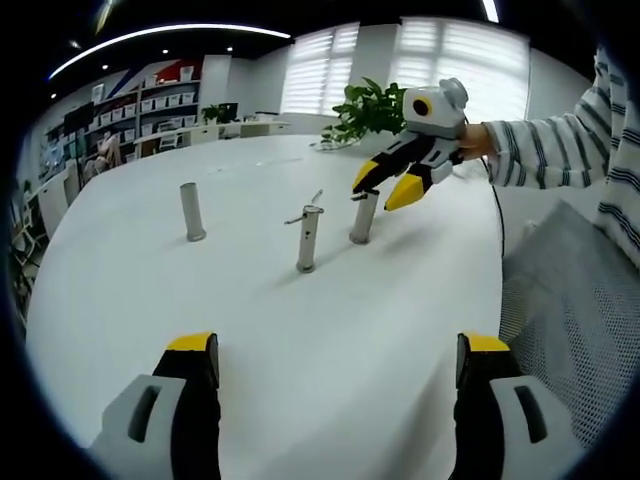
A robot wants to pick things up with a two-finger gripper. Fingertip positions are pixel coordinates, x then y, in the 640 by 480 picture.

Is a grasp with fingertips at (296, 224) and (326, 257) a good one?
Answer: Yes

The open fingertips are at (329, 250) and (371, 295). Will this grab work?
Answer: No

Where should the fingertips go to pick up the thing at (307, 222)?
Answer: [[297, 225], [316, 258]]

